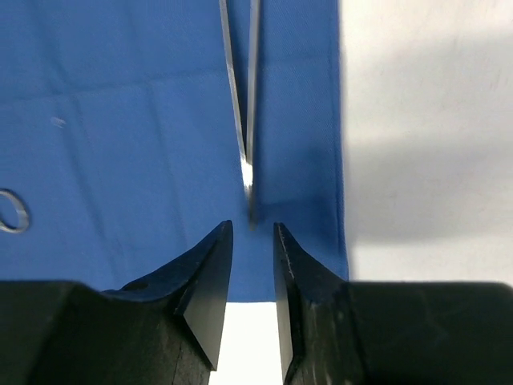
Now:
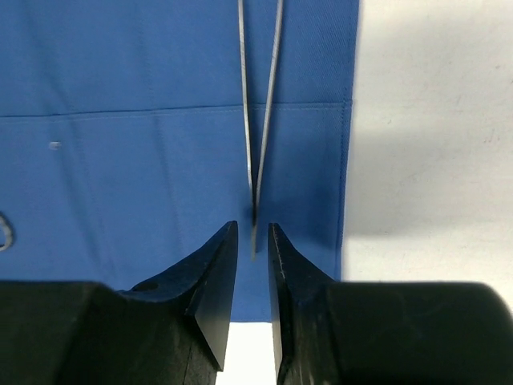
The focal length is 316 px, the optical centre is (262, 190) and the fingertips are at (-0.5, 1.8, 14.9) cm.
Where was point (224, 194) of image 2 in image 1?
[219, 165]
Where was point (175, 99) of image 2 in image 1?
[166, 68]
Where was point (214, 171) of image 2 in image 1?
[208, 141]
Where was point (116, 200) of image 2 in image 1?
[118, 175]
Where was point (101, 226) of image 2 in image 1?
[105, 204]
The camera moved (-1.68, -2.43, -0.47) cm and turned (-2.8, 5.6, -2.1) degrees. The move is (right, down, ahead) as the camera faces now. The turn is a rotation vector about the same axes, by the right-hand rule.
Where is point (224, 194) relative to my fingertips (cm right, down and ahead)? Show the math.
Match in image 1: (219, 165)
Lens distortion: small
Without the rotation = (219, 165) rotated by (2.8, -5.6, 2.1) degrees = (188, 147)
Parallax in y = 147 - 194 = -47 px
Pixels from centre = 147 - 190 = -43 px
Depth = (focal length * move down - pixels from centre * move ahead) / parallax = (316 * (-2.43) - (-43) * (-0.47)) / (-47) = (-767.88 - 20.21) / (-47) = -788.09 / (-47) = 16.8 cm
Right of the camera = (x - centre x) * depth / focal length = (224 - 262) * 16.8 / 316 = -2.0 cm
Down from the camera = (y - centre y) * depth / focal length = (194 - 190) * 16.8 / 316 = 0.2 cm
From the fingertips = (right, down, depth) - fingertips = (-2.0, 0.2, 16.8) - (-0.5, 1.8, 14.9) = (-1.5, -1.6, 1.9) cm
Would the fingertips close on that exact spot? no
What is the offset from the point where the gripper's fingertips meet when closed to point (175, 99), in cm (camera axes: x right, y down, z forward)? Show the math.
Match in image 1: (166, 68)
Lens distortion: small
Without the rotation = (166, 68) rotated by (2.8, -5.6, 2.1) degrees = (134, 41)
Parallax in y = 41 - 99 = -58 px
Pixels from centre = 41 - 190 = -149 px
Depth = (focal length * move down - pixels from centre * move ahead) / parallax = (316 * (-2.43) - (-149) * (-0.47)) / (-58) = (-767.88 - 70.03) / (-58) = -837.91 / (-58) = 14.4 cm
Right of the camera = (x - centre x) * depth / focal length = (175 - 262) * 14.4 / 316 = -4.0 cm
Down from the camera = (y - centre y) * depth / focal length = (99 - 190) * 14.4 / 316 = -4.1 cm
From the fingertips = (right, down, depth) - fingertips = (-4.0, -4.1, 14.4) - (-0.5, 1.8, 14.9) = (-3.5, -5.9, -0.5) cm
Would the fingertips close on that exact spot? no
